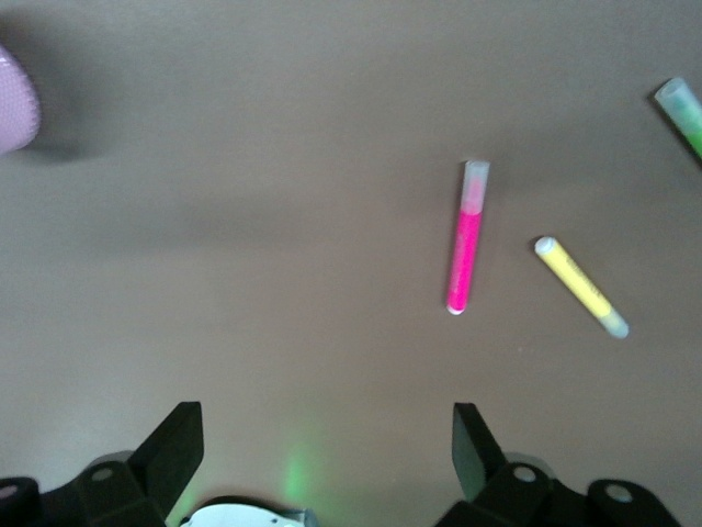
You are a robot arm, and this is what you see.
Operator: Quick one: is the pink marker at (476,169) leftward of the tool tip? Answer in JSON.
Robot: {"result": false}
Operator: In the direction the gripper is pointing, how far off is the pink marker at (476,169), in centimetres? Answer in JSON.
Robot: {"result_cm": 13.8}
